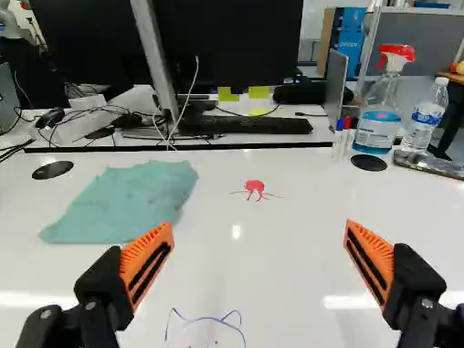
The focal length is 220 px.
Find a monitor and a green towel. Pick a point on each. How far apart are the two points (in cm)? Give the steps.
Monitor: pixel (230, 5), depth ~ 58.1 cm
Green towel: pixel (126, 202), depth ~ 42.4 cm
Gap in the image plane ~ 54.5 cm
Depth gap = 58.1 - 42.4 = 15.7 cm
Straight-line distance = sqrt(gap in the image plane**2 + depth gap**2) = sqrt(54.5**2 + 15.7**2) = 56.7 cm
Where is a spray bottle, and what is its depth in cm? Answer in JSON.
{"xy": [380, 120], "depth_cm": 57.1}
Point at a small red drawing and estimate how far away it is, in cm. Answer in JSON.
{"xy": [252, 184], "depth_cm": 50.3}
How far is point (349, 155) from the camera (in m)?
0.62
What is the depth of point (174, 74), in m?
0.68
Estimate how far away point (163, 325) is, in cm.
26.5
